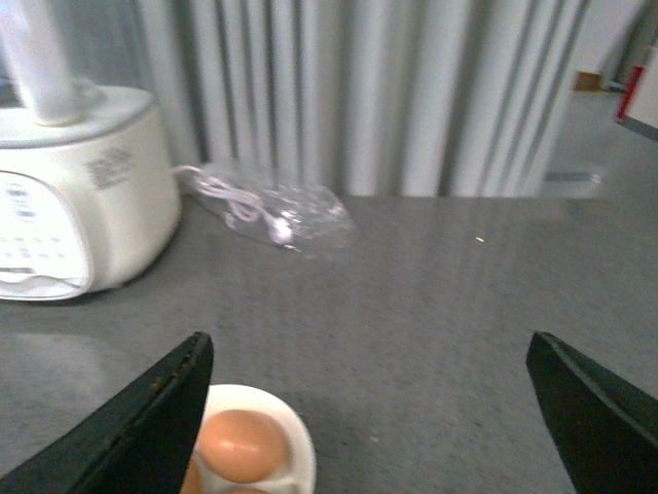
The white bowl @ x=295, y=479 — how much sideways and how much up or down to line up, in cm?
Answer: 3.0 left and 18.0 down
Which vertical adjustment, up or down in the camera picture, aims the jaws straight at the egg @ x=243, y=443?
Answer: down
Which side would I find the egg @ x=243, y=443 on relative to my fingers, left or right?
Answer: left
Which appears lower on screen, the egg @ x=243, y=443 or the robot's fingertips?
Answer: the egg @ x=243, y=443
